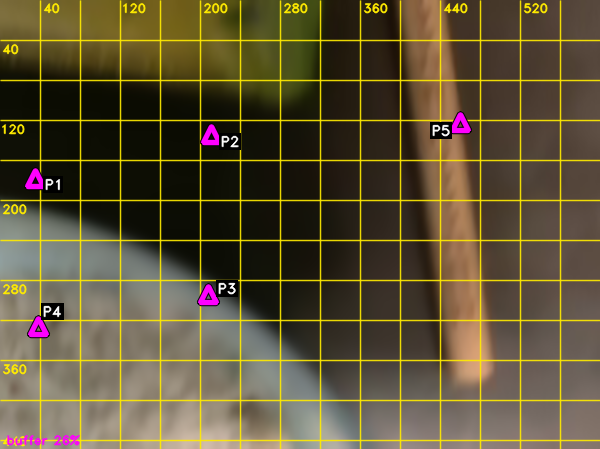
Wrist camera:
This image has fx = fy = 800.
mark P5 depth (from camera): 5.2 inches.
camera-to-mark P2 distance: 5.1 inches.
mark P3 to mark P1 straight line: 1.3 inches.
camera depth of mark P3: 4.8 inches.
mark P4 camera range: 4.6 inches.
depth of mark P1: 5.1 inches.
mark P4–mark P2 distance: 1.6 inches.
